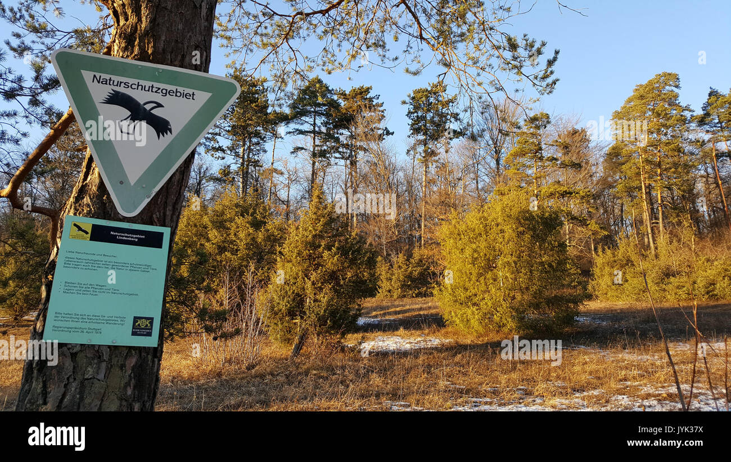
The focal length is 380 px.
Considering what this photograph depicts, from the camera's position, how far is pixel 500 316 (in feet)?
35.8

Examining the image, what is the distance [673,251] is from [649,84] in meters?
13.7

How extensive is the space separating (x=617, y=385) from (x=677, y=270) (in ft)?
52.1

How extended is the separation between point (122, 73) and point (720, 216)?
34.2 meters

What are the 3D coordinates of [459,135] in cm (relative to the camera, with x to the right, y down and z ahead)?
(124, -126, 505)

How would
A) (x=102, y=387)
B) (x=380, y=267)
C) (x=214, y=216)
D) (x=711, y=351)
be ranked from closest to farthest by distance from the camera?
(x=102, y=387), (x=711, y=351), (x=214, y=216), (x=380, y=267)

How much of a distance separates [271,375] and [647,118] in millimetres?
28613

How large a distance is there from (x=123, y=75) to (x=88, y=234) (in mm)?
710

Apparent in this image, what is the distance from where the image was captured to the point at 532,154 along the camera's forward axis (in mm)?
23859

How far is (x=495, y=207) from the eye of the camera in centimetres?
1172

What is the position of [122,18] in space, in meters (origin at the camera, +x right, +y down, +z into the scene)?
(-1.13, -0.99, 1.78)

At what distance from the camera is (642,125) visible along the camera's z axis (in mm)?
24750

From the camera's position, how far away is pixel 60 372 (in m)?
1.44

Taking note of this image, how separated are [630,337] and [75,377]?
13268mm

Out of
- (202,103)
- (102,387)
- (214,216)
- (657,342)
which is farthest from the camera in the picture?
(214,216)

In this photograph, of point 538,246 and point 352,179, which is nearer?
point 538,246

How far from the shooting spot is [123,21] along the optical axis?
5.84 feet

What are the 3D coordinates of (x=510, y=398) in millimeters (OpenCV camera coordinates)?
(2097, 2426, 5543)

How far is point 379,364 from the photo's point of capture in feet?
26.7

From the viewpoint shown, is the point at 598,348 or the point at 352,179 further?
the point at 352,179

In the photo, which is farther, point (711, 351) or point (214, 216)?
point (214, 216)

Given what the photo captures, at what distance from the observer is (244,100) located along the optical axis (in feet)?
28.1

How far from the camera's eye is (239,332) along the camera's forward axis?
7.62 meters
